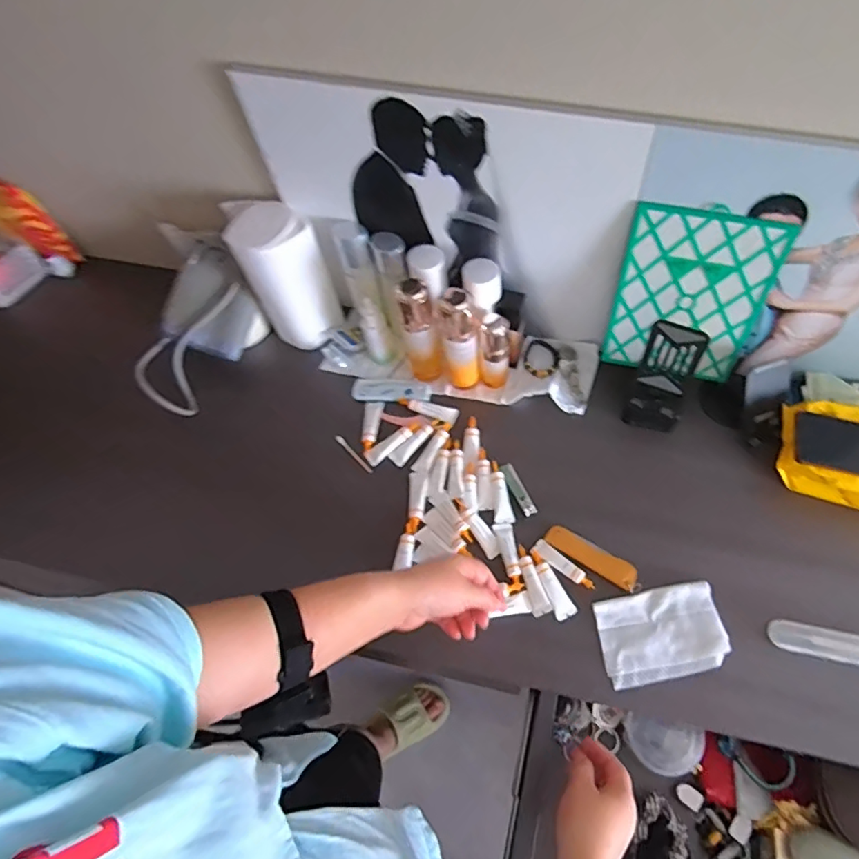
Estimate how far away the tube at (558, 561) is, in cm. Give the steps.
Opposite edges: (534, 544), (594, 586)
True size ≈ 8.6 cm
Apparent size = √((594 - 534)² + (586 - 544)²) = 73 px
Focal length ≈ 530 px
Depth = focal length × true size / apparent size = 530 × 8.6 / 73 = 62.4 cm
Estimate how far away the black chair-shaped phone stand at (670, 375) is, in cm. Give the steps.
Opposite edges: (683, 325), (647, 428)
True size ≈ 13.7 cm
Apparent size = √((683 - 647)² + (428 - 325)²) = 109 px
Depth = focal length × true size / apparent size = 530 × 13.7 / 109 = 66.6 cm
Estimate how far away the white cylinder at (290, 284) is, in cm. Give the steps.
Opposite edges: (239, 205), (320, 347)
True size ≈ 22.6 cm
Apparent size = √((320 - 239)² + (347 - 205)²) = 163 px
Depth = focal length × true size / apparent size = 530 × 22.6 / 163 = 73.5 cm
